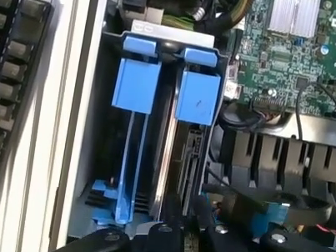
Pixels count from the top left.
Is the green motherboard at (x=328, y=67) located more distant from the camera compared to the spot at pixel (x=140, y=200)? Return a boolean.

True

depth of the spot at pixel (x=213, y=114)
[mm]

183 mm.

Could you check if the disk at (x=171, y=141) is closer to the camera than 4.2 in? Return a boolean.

False

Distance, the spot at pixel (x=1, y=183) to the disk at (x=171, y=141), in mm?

225 mm.

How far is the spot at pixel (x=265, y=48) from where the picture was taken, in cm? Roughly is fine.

31 cm.

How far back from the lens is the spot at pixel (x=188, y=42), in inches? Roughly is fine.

7 in.

